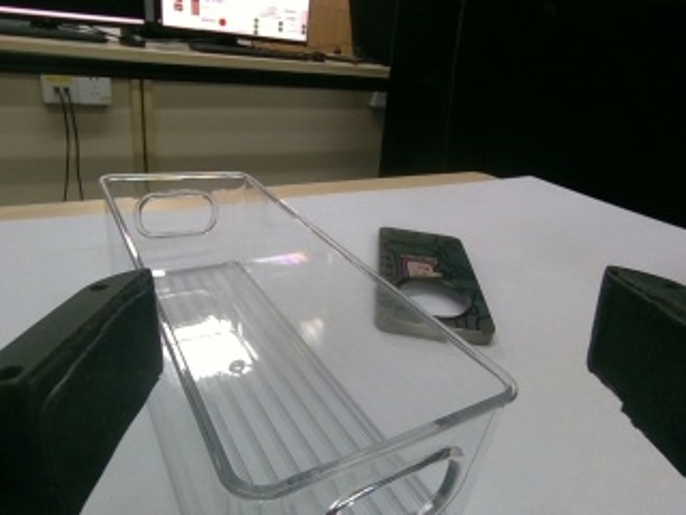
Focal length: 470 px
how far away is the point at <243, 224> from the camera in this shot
34.2 centimetres.
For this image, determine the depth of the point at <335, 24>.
228.4 centimetres.
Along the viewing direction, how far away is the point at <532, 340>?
31.9 centimetres.
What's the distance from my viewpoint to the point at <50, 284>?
30.6 centimetres.
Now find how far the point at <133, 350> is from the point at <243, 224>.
26.8 centimetres.
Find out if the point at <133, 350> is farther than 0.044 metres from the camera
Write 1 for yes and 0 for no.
1
